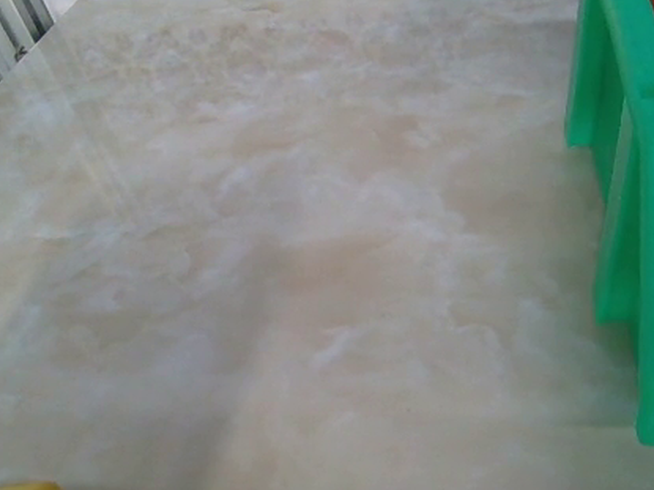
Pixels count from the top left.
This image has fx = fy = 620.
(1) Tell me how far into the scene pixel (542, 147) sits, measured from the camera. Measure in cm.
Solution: about 25.2 cm
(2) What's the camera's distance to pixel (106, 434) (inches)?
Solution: about 7.4 in
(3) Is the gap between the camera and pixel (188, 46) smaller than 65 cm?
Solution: yes
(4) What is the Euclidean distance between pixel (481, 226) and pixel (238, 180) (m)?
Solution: about 0.107 m
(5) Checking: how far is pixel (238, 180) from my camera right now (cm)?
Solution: about 27.2 cm
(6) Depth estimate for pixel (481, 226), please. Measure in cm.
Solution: about 22.6 cm
